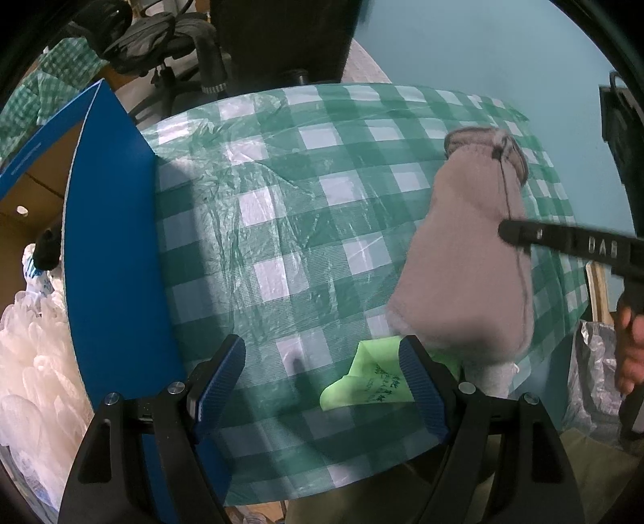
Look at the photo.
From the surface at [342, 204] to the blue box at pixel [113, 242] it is 17.2 centimeters.
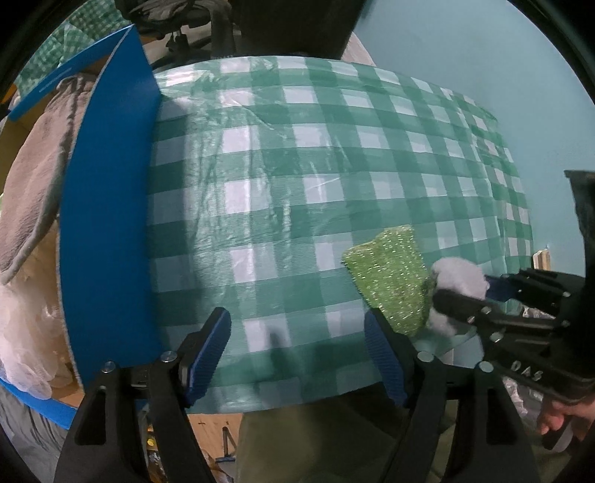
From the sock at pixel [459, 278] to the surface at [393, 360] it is 10.0 centimeters.
